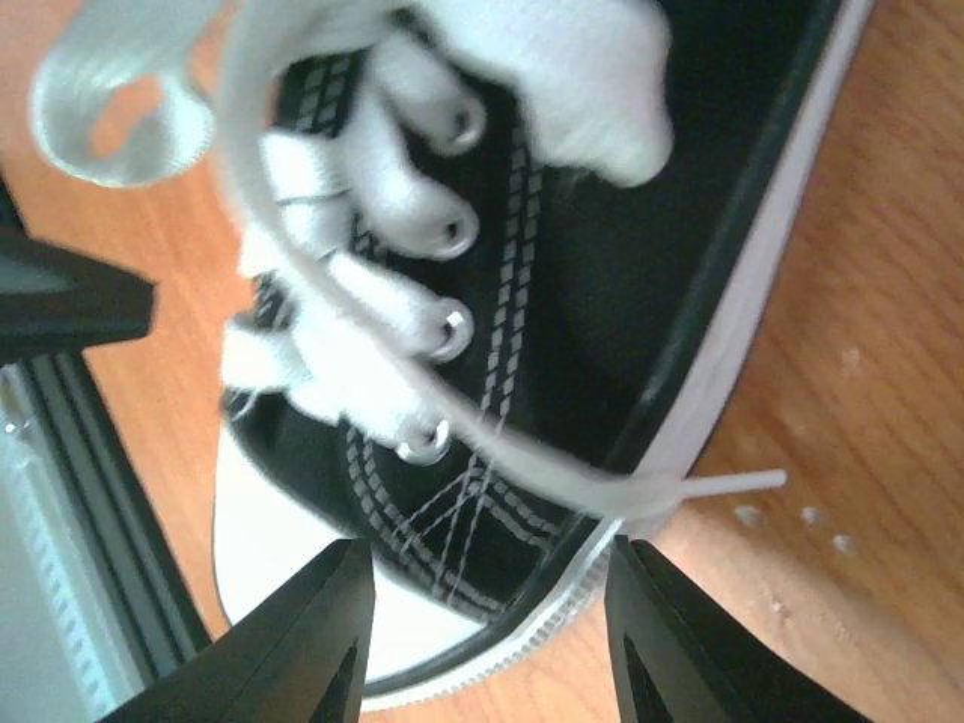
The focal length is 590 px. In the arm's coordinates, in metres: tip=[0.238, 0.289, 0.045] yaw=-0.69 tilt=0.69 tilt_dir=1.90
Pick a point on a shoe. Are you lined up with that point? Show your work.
Shoe: pixel (484, 360)
Where the gripper would land if lowered vertically: (489, 569)
Gap right in the image ≈ 0.000 m
Gap up in the image ≈ 0.033 m
Image right, in the arm's axes = (cos(yaw), sin(yaw)) = (cos(-0.69), sin(-0.69)) = (0.771, -0.637)
Image up, in the arm's axes = (-sin(yaw), cos(yaw)) = (0.637, 0.771)
Move = gap right × image right + gap up × image up = 0.000 × (0.771, -0.637) + 0.033 × (0.637, 0.771) = (0.021, 0.025) m
New position = tip + move = (0.238, 0.289) + (0.021, 0.025) = (0.259, 0.314) m
Distance to move = √(0.021² + 0.025²) = 0.033 m
Lined up (within 0.02 m)? 0.033 ≥ 0.02, so no
